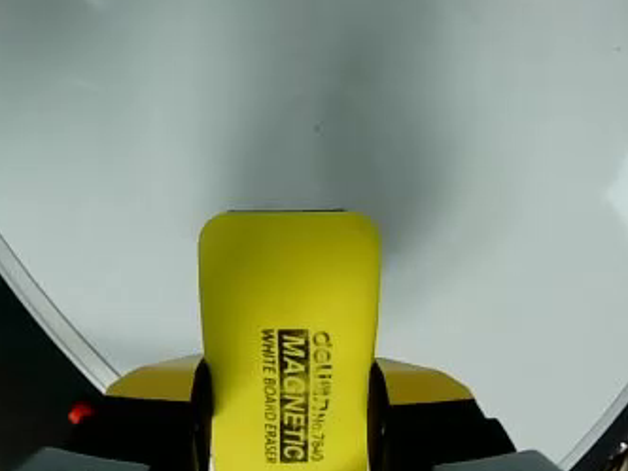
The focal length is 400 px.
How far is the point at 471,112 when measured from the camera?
0.178 meters

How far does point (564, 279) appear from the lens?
188 millimetres

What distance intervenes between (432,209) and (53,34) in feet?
0.723

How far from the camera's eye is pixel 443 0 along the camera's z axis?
0.171 meters

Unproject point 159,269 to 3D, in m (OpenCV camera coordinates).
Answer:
(-0.072, 0.017, 0.178)

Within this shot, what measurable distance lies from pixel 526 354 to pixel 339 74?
0.177 meters

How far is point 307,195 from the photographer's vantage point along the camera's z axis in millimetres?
178

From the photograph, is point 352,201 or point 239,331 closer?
point 239,331

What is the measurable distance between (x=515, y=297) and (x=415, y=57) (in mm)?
131

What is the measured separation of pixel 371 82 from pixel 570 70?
0.121 metres

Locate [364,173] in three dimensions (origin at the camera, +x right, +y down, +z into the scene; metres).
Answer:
(0.023, -0.028, 0.178)

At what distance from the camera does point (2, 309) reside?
17.9cm

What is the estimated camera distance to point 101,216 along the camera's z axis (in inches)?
6.89

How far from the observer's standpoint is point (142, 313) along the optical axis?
0.590 ft

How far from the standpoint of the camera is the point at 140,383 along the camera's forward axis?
96 millimetres

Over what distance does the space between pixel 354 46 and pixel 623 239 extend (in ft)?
0.635

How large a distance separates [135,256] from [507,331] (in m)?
0.192

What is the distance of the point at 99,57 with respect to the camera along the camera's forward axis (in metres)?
0.167

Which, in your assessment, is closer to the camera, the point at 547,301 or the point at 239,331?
the point at 239,331

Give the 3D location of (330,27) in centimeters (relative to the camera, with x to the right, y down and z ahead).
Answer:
(0.9, -9.8, 17.1)

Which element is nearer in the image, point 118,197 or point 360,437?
point 360,437
